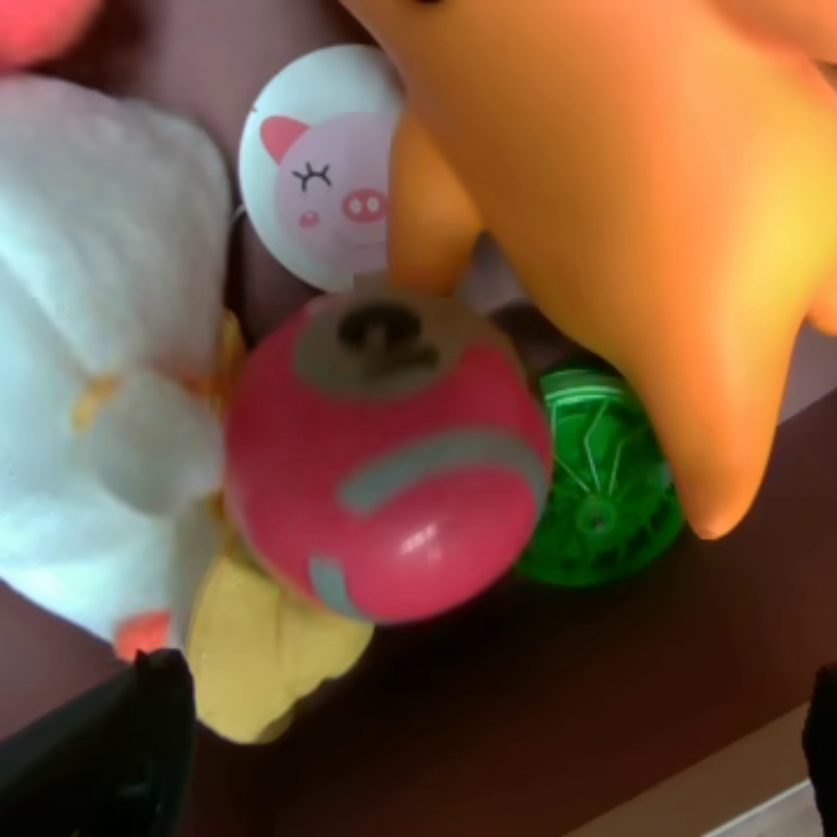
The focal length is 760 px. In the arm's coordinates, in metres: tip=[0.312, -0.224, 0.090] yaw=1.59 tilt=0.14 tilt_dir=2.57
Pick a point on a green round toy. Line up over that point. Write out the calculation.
Green round toy: at (612, 514)
Going straight down, the gripper lands at: (487, 576)
Offset right in the picture ≈ 0.031 m
Offset up in the picture ≈ -0.013 m (as if seen from straight overhead; perspective puts the point's pixel above the landing spot)
Picture right, in the arm's axes = (cos(yaw), sin(yaw)) = (cos(1.59), sin(1.59)) = (-0.019, 1.000)
Picture up, in the arm's axes = (-sin(yaw), cos(yaw)) = (-1.000, -0.019)
Move = offset right * picture right + offset up * picture up = 0.031 * (-0.019, 1.000) + (-0.013) * (-1.000, -0.019) = (0.012, 0.031) m
Goal = tip + move = (0.312, -0.224) + (0.012, 0.031) = (0.324, -0.193) m
Length of the move = sqrt(0.012^2 + 0.031^2) = 0.033 m
Lined up before moving (within 0.02 m)? 0.033 >= 0.02, so no
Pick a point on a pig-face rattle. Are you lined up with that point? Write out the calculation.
Pig-face rattle: at (391, 463)
Going straight down, the gripper lands at: (487, 576)
Offset right in the picture ≈ -0.015 m
Offset up in the picture ≈ 0.019 m
Picture right, in the arm's axes = (cos(yaw), sin(yaw)) = (cos(1.59), sin(1.59)) = (-0.019, 1.000)
Picture up, in the arm's axes = (-sin(yaw), cos(yaw)) = (-1.000, -0.019)
Move = offset right * picture right + offset up * picture up = -0.015 * (-0.019, 1.000) + 0.019 * (-1.000, -0.019) = (-0.019, -0.015) m
Goal = tip + move = (0.312, -0.224) + (-0.019, -0.015) = (0.293, -0.239) m
Length of the move = sqrt((-0.019)^2 + (-0.015)^2) = 0.024 m
Lined up (within 0.02 m)? 0.024 >= 0.02, so no
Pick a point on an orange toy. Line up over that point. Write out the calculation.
Orange toy: at (628, 136)
Going straight down, the gripper lands at: (487, 576)
Offset right in the picture ≈ 0.020 m
Offset up in the picture ≈ 0.067 m
Picture right, in the arm's axes = (cos(yaw), sin(yaw)) = (cos(1.59), sin(1.59)) = (-0.019, 1.000)
Picture up, in the arm's axes = (-sin(yaw), cos(yaw)) = (-1.000, -0.019)
Move = offset right * picture right + offset up * picture up = 0.020 * (-0.019, 1.000) + 0.067 * (-1.000, -0.019) = (-0.067, 0.019) m
Goal = tip + move = (0.312, -0.224) + (-0.067, 0.019) = (0.245, -0.205) m
Length of the move = sqrt((-0.067)^2 + 0.019^2) = 0.070 m
Lined up before moving (within 0.02 m)? 0.070 >= 0.02, so no
